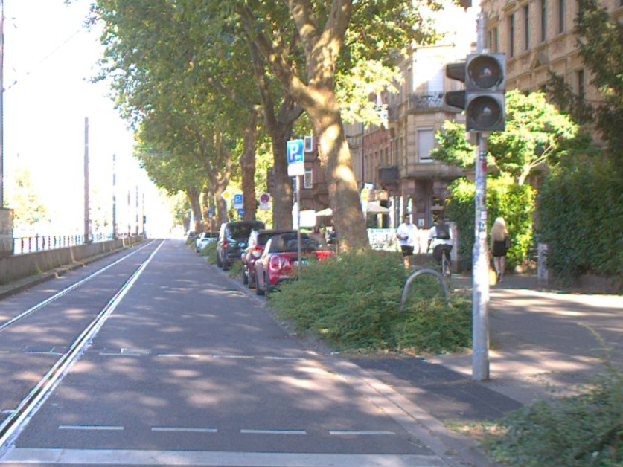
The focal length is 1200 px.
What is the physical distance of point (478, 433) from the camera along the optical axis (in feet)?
26.9

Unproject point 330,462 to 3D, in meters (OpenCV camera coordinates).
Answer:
(0.12, 1.34, 7.40)

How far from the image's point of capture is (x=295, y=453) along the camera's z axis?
7606mm

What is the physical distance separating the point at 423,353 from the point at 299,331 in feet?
14.1

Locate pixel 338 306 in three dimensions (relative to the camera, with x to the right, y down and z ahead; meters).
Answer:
(0.34, 0.91, 15.79)

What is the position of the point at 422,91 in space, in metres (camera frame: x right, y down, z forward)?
(6.88, -8.53, 76.61)

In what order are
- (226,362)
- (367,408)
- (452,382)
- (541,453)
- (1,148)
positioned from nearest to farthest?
(541,453) → (367,408) → (452,382) → (226,362) → (1,148)

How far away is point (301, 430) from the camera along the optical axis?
8623 millimetres

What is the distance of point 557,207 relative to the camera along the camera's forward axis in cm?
2891

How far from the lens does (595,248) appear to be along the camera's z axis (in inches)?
1052

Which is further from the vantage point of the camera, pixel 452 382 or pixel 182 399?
pixel 452 382

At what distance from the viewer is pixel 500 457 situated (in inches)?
302

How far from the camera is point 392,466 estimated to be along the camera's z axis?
730 cm

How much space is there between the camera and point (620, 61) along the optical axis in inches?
908

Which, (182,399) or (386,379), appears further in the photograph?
(386,379)

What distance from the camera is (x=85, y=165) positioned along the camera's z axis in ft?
202

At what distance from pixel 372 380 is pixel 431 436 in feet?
10.5

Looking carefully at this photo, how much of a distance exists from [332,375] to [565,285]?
18.1 metres

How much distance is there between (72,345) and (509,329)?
624 cm

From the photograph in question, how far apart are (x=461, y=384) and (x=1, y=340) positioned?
6754 mm

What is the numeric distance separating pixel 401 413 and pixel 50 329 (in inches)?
346

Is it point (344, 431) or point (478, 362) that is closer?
point (344, 431)

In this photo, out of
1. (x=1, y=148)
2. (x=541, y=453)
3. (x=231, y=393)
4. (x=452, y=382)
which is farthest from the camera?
(x=1, y=148)
